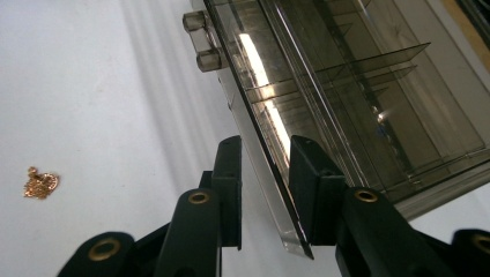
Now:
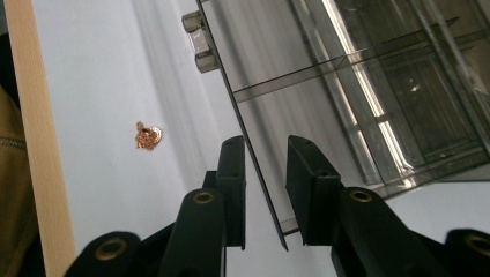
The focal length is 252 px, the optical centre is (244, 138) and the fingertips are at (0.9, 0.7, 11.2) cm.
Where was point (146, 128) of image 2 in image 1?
[39, 175]
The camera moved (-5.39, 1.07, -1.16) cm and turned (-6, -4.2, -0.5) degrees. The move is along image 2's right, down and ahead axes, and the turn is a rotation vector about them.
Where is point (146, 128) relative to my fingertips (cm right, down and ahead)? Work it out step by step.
Same point in image 1: (39, 175)
Lens distortion: small
Corrected for the turn = (39, 175) rotated by (6, 4.2, 0.5) degrees = (69, 145)
Parallax in x = 69 − 146 = -77 px
Pixels from centre = 69 − 244 = -175 px
Depth = (focal length × move right − pixels from centre × move ahead) ÷ parallax = (252 × (-5.39) − (-175) × (-1.16)) ÷ (-77) = (-1358.28 − 203) ÷ (-77) = -1561.28 ÷ (-77) = 20.3 cm
Right of the camera = (x − centre x) × depth ÷ focal length = (146 − 244) × 20.3 ÷ 252 = -7.9 cm
Down from the camera = (y − centre y) × depth ÷ focal length = (128 − 138) × 20.3 ÷ 252 = -0.8 cm
From the fingertips = (right, down, depth) − fingertips = (-7.9, -0.8, 20.3) − (0.9, 0.7, 11.2) = (-8.8, -1.5, 9.1) cm
If I closed now, would that point be between the fingertips? no
